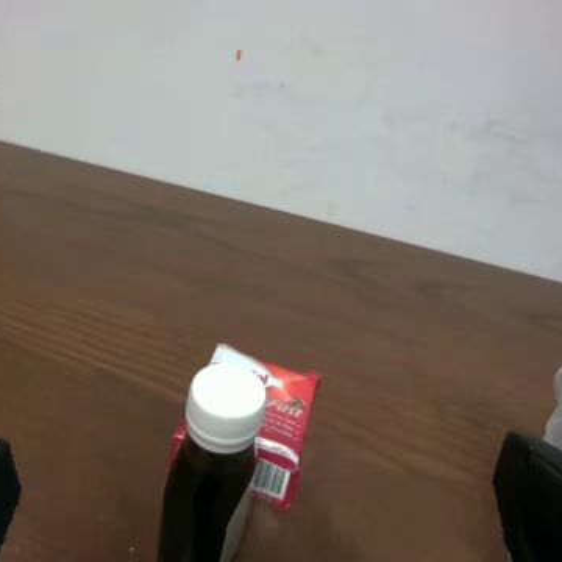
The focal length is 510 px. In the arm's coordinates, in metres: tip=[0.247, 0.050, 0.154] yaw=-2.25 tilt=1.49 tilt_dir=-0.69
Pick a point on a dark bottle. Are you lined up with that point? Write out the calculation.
Dark bottle: at (206, 498)
Going straight down, the gripper lands: below the image
Error right in the image ≈ 0.003 m
Error up in the image ≈ 0.062 m
Image right, in the arm's axes = (cos(yaw), sin(yaw)) = (cos(-2.25), sin(-2.25)) = (-0.628, -0.778)
Image up, in the arm's axes = (-sin(yaw), cos(yaw)) = (0.778, -0.628)
Move = error right * image right + error up * image up = 0.003 * (-0.628, -0.778) + 0.062 * (0.778, -0.628) = (0.046, -0.041) m
Goal = tip + move = (0.247, 0.050) + (0.046, -0.041) = (0.293, 0.009) m
Length of the move = sqrt(0.046^2 + (-0.041)^2) = 0.062 m
Lined up (within 0.02 m)? 0.062 >= 0.02, so no
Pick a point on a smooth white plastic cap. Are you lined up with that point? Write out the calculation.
Smooth white plastic cap: at (227, 401)
Going straight down, the gripper lands: below the image
Error right in the image ≈ 0.004 m
Error up in the image ≈ 0.075 m
Image right, in the arm's axes = (cos(yaw), sin(yaw)) = (cos(-2.25), sin(-2.25)) = (-0.628, -0.778)
Image up, in the arm's axes = (-sin(yaw), cos(yaw)) = (0.778, -0.628)
Move = error right * image right + error up * image up = 0.004 * (-0.628, -0.778) + 0.075 * (0.778, -0.628) = (0.056, -0.050) m
Goal = tip + move = (0.247, 0.050) + (0.056, -0.050) = (0.303, 0.000) m
Length of the move = sqrt(0.056^2 + (-0.050)^2) = 0.075 m
Lined up (within 0.02 m)? 0.075 >= 0.02, so no
